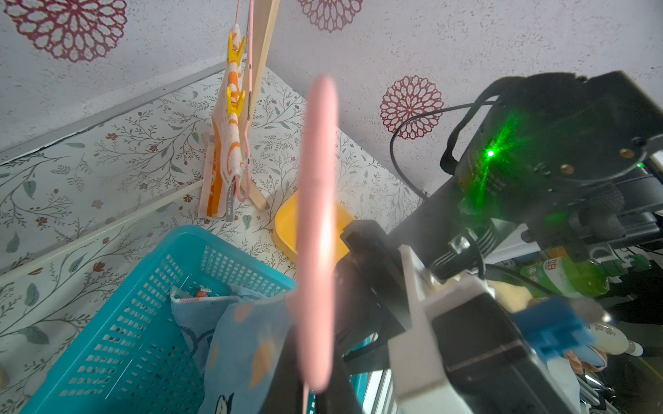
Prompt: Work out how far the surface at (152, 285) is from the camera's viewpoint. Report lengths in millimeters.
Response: 330 millimeters

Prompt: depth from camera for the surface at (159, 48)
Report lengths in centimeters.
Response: 54.5 centimeters

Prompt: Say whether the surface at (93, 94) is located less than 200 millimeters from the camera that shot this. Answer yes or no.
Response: no

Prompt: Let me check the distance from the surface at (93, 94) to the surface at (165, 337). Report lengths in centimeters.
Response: 48.5 centimeters

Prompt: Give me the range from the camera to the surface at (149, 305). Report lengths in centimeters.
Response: 33.9 centimeters

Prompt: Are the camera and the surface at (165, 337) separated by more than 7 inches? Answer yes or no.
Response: yes

